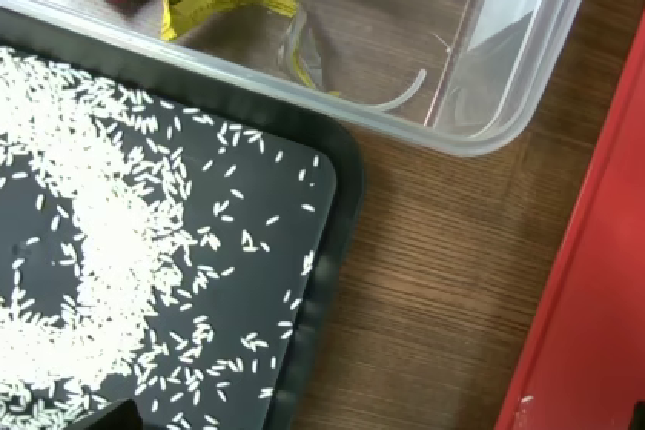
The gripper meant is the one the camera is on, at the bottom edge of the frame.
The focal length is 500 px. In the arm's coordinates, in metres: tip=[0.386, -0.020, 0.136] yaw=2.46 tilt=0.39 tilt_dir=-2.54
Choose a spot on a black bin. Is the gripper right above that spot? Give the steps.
Black bin: pixel (326, 249)
Where the gripper would land: (352, 294)
Error right in the image ≈ -0.012 m
Error up in the image ≈ 0.023 m
Image right, in the arm's axes = (cos(yaw), sin(yaw)) = (cos(2.46), sin(2.46)) = (-0.777, 0.630)
Image up, in the arm's axes = (-sin(yaw), cos(yaw)) = (-0.630, -0.777)
Move = error right × image right + error up × image up = -0.012 × (-0.777, 0.630) + 0.023 × (-0.630, -0.777) = (-0.005, -0.025) m
New position = tip + move = (0.386, -0.020) + (-0.005, -0.025) = (0.381, -0.045) m
Distance to move = √((-0.005)² + (-0.025)²) = 0.025 m
Lined up (within 0.02 m)? 0.025 ≥ 0.02, so no
